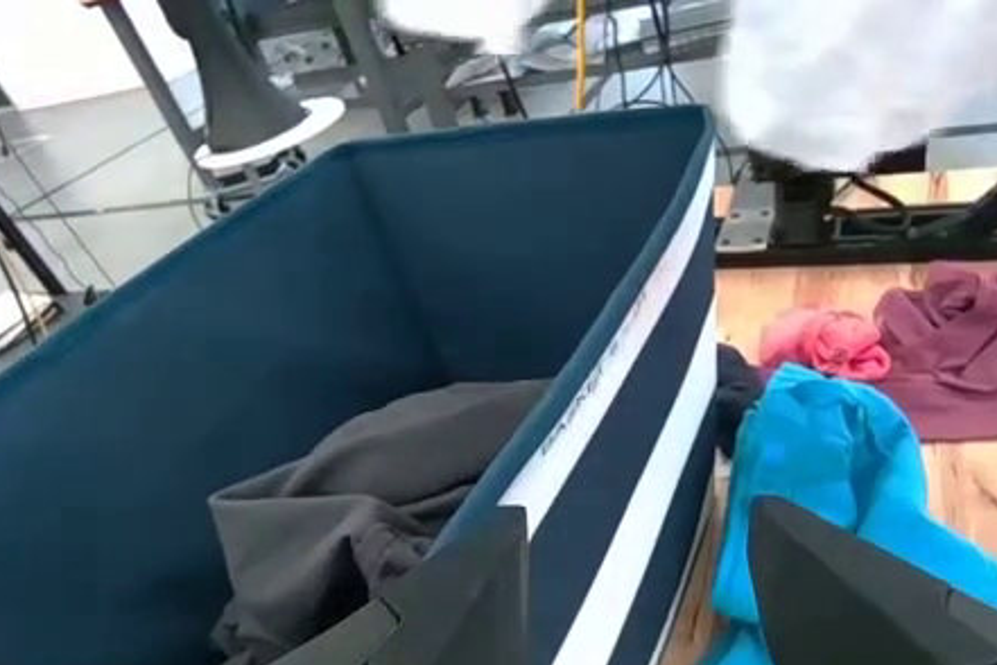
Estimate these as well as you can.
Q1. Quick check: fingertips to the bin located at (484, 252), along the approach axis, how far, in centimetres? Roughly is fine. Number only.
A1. 39

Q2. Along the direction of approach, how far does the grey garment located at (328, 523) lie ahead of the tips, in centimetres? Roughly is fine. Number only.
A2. 16

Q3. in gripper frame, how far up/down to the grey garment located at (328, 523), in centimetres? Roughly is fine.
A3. down by 8

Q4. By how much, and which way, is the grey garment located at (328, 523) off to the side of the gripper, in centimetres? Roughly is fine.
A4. left by 11

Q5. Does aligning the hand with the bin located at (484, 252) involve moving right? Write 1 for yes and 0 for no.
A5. 0

